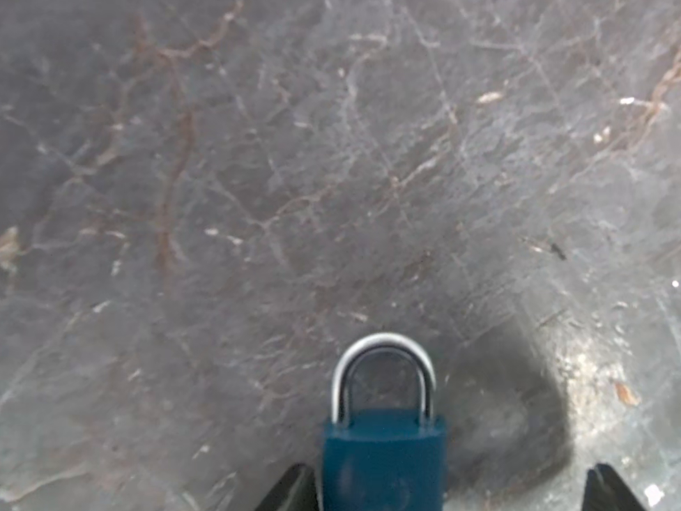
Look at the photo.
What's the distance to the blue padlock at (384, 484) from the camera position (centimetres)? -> The blue padlock at (384, 484) sits about 9.4 centimetres away.
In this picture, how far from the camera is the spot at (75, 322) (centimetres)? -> The camera is 10.8 centimetres from the spot at (75, 322).
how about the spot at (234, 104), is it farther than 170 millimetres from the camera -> no
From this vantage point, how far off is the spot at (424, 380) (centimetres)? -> That's 10.0 centimetres.
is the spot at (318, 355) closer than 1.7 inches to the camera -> no
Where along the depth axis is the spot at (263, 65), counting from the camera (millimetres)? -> 93 millimetres, roughly.
